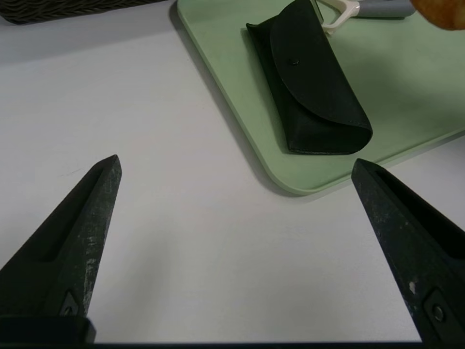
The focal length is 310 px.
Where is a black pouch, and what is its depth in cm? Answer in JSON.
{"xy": [326, 126], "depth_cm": 26.7}
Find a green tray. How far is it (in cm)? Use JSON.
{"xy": [434, 78], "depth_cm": 36.1}
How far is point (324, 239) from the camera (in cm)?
25.7
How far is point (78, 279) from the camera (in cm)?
8.1
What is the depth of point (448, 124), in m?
0.332
